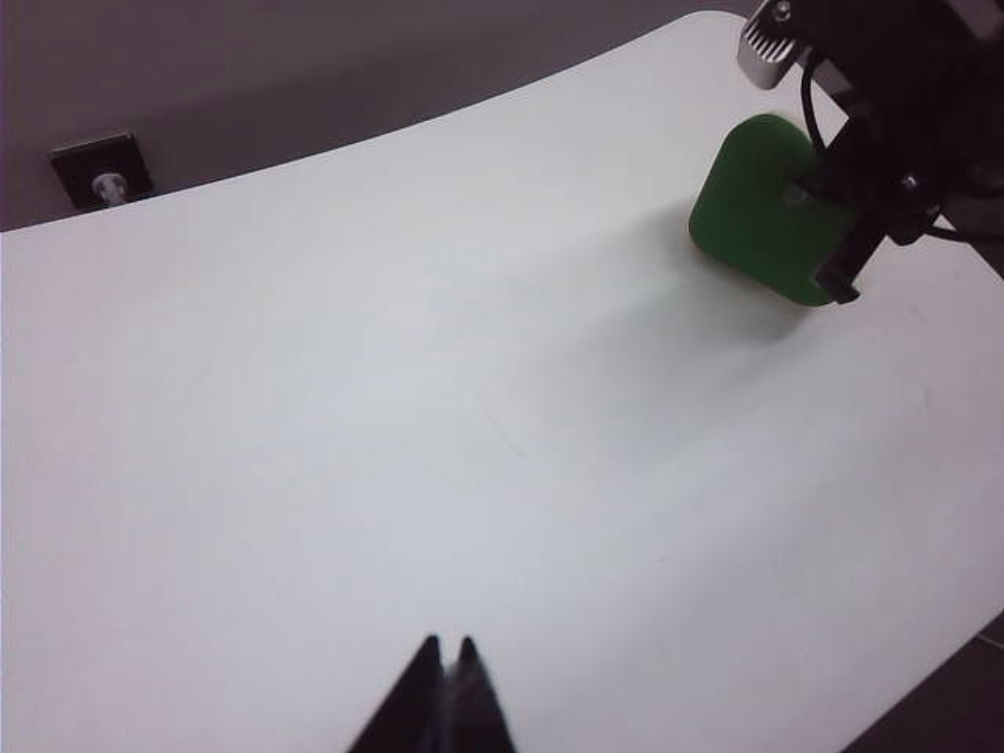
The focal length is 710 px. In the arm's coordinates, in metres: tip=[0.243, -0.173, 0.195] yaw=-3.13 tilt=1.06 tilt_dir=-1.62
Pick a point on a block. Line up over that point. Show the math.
Block: pixel (761, 210)
Where the gripper would land: below the picture
Offset right in the picture ≈ 0.167 m
Offset up in the picture ≈ 0.285 m
Picture right, in the arm's axes = (cos(yaw), sin(yaw)) = (cos(-3.13), sin(-3.13)) = (-1.000, -0.012)
Picture up, in the arm's axes = (-sin(yaw), cos(yaw)) = (0.012, -1.000)
Move = offset right * picture right + offset up * picture up = 0.167 * (-1.000, -0.012) + 0.285 * (0.012, -1.000) = (-0.164, -0.287) m
New position = tip + move = (0.243, -0.173) + (-0.164, -0.287) = (0.079, -0.460) m
Distance to move = sqrt((-0.164)^2 + (-0.287)^2) = 0.331 m
Lined up before moving (within 0.02 m)? 0.331 >= 0.02, so no
